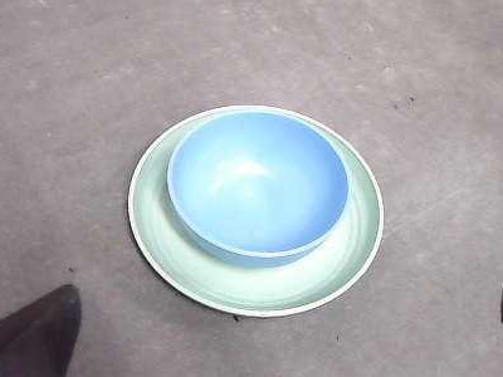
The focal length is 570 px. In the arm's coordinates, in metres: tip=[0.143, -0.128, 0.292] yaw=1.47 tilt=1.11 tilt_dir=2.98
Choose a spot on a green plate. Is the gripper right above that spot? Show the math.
Green plate: pixel (304, 284)
Where the gripper would land: below the picture
Error right in the picture ≈ 0.040 m
Error up in the picture ≈ 0.160 m
Picture right, in the arm's axes = (cos(yaw), sin(yaw)) = (cos(1.47), sin(1.47)) = (0.101, 0.995)
Picture up, in the arm's axes = (-sin(yaw), cos(yaw)) = (-0.995, 0.101)
Move = error right × picture right + error up × picture up = 0.040 × (0.101, 0.995) + 0.160 × (-0.995, 0.101) = (-0.155, 0.056) m
Goal = tip + move = (0.143, -0.128) + (-0.155, 0.056) = (-0.012, -0.072) m
Distance to move = √((-0.155)² + 0.056²) = 0.165 m
Lined up (within 0.02 m)? 0.165 ≥ 0.02, so no
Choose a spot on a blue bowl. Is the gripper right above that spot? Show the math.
Blue bowl: pixel (257, 184)
Where the gripper would land: below the picture
Error right in the picture ≈ 0.000 m
Error up in the picture ≈ 0.249 m
Picture right, in the arm's axes = (cos(yaw), sin(yaw)) = (cos(1.47), sin(1.47)) = (0.101, 0.995)
Picture up, in the arm's axes = (-sin(yaw), cos(yaw)) = (-0.995, 0.101)
Move = error right × picture right + error up × picture up = 0.000 × (0.101, 0.995) + 0.249 × (-0.995, 0.101) = (-0.248, 0.025) m
Goal = tip + move = (0.143, -0.128) + (-0.248, 0.025) = (-0.105, -0.103) m
Distance to move = √((-0.248)² + 0.025²) = 0.249 m
Lined up (within 0.02 m)? 0.249 ≥ 0.02, so no
